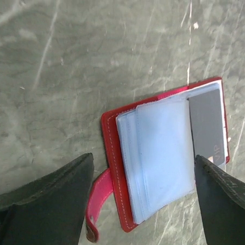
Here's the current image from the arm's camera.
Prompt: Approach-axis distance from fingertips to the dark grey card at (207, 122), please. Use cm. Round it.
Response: Roughly 8 cm

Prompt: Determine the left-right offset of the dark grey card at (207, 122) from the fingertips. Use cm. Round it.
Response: Right: 6 cm

